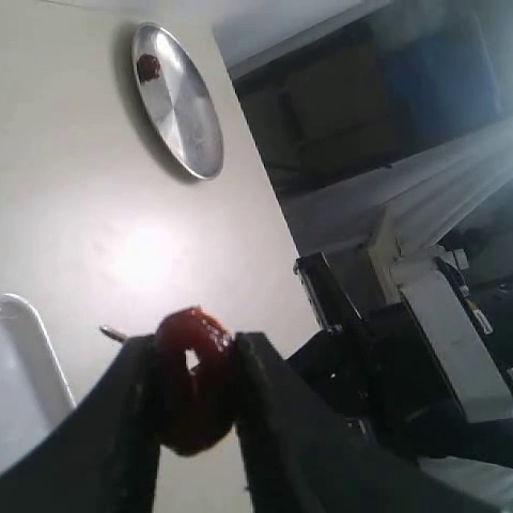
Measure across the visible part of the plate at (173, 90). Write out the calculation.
Real span ≈ 19.7 cm
Edges: (144, 24), (211, 179)
Span in the image = √((211 - 144)² + (179 - 24)²) = 169 px
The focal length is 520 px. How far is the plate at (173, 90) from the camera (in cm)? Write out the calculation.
Depth = focal length · real span / span in the image = 520 · 19.7 / 169 = 60.6 cm
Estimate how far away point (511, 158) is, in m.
2.055
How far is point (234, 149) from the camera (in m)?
0.791
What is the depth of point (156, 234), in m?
0.526
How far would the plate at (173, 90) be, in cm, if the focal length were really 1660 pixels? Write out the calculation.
Depth = focal length · real span / span in the image = 1660 · 19.7 / 169 = 193.5 cm
